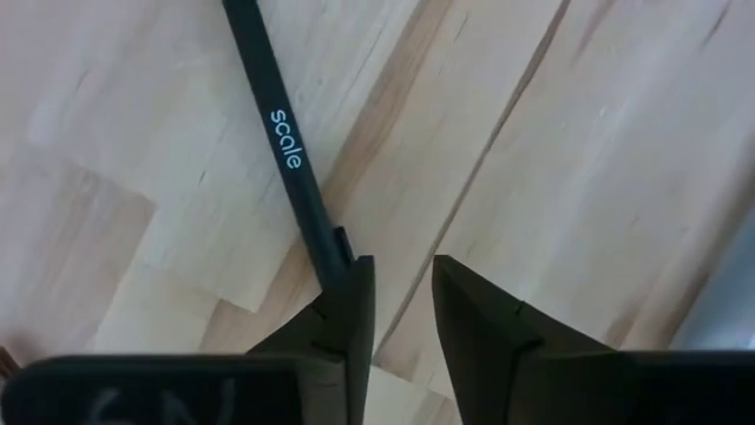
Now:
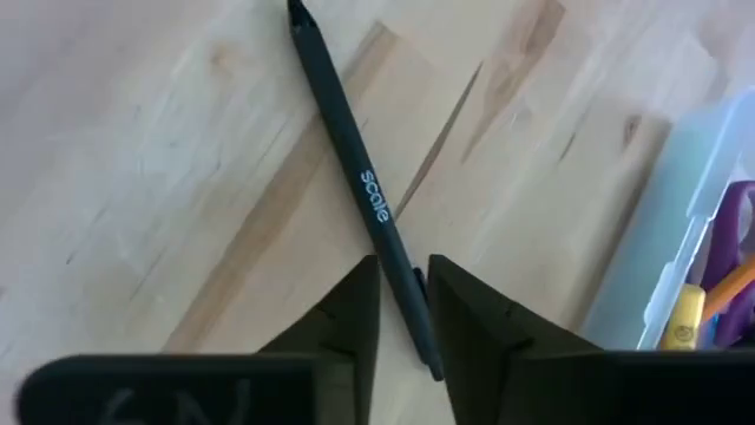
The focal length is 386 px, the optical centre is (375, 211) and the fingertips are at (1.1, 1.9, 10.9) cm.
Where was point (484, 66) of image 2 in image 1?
out of view
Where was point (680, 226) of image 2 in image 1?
out of view
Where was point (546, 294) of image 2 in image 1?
[681, 208]
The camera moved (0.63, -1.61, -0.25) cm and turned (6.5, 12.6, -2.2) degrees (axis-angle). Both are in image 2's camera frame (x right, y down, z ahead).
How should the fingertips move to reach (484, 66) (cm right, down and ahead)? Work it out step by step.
Same point in image 1: out of view, so can't triangulate
Depth ≈ 15.5 cm
Right of the camera = (x - centre x) * depth / focal length = (484 - 375) * 15.5 / 386 = 4.4 cm
Down from the camera = (y - centre y) * depth / focal length = (66 - 211) * 15.5 / 386 = -5.8 cm
From the fingertips = (right, down, depth) - fingertips = (4.4, -5.8, 15.5) - (1.1, 1.9, 10.9) = (3.3, -7.7, 4.6) cm
Between the fingers? no
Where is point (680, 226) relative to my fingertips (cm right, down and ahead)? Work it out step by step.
Same point in image 1: out of view, so can't triangulate
Depth ≈ 15.3 cm
Right of the camera ≈ 12.3 cm
Down from the camera ≈ 0.6 cm
From the fingertips = (right, down, depth) - fingertips = (12.3, 0.6, 15.3) - (1.1, 1.9, 10.9) = (11.2, -1.3, 4.4) cm
Between the fingers? no
